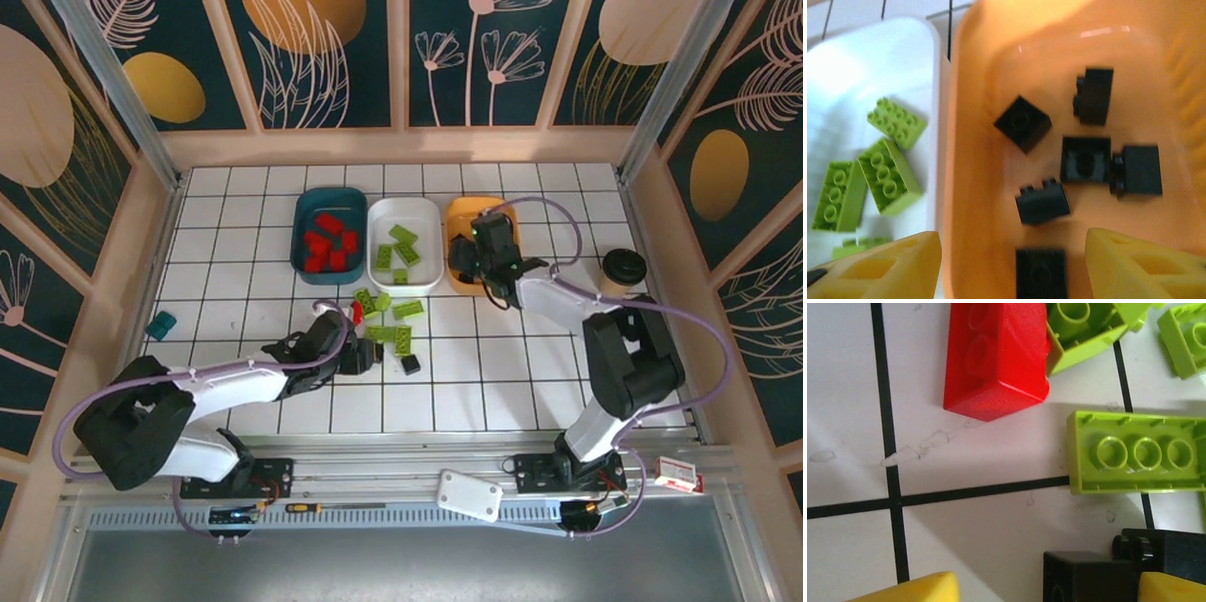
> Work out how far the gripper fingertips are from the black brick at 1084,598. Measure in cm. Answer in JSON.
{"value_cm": 1.3}
